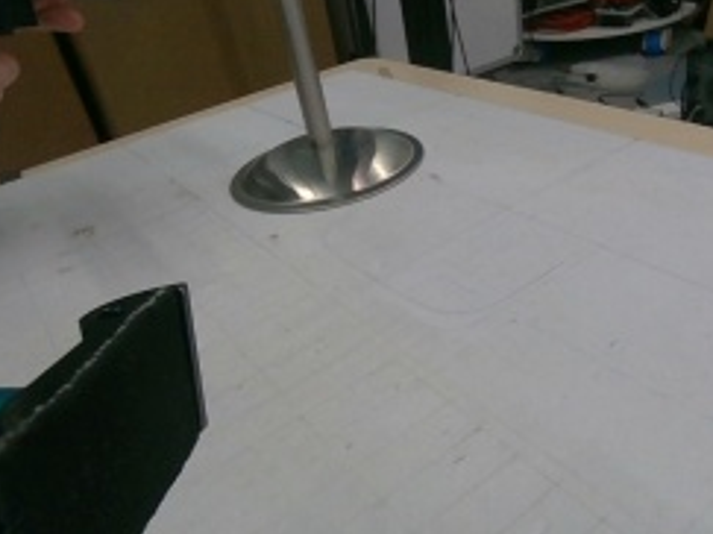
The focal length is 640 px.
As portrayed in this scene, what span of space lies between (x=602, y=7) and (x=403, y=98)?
261.2cm

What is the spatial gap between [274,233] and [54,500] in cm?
35.4

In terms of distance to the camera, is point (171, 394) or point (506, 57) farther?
point (506, 57)

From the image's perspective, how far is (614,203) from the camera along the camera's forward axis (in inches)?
14.16

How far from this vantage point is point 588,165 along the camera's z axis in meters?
0.409

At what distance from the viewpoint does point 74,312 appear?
37.7 centimetres

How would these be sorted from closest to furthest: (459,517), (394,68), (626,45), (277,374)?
(459,517) < (277,374) < (394,68) < (626,45)

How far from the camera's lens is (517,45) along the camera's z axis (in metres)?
2.853

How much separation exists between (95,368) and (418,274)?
27.2 cm

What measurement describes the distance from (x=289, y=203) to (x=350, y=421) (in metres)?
0.216

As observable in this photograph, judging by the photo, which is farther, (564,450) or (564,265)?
(564,265)

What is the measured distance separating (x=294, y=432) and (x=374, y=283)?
10.8cm

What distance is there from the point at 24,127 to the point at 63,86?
141 millimetres

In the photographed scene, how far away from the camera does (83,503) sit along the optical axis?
0.068 meters

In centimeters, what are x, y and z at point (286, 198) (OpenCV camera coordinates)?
(-4.6, -4.7, 44.8)

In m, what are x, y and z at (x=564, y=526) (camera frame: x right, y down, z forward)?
(0.066, 0.082, 0.192)

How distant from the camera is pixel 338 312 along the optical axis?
0.322 metres

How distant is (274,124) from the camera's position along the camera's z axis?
0.612 metres

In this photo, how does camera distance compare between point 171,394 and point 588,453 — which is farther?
point 588,453

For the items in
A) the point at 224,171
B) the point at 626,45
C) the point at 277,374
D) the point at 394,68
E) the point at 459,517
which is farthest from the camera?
the point at 626,45

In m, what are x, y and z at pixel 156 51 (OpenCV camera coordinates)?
(-0.526, -0.578, 1.795)

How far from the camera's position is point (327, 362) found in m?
0.290

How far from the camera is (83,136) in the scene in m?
1.805
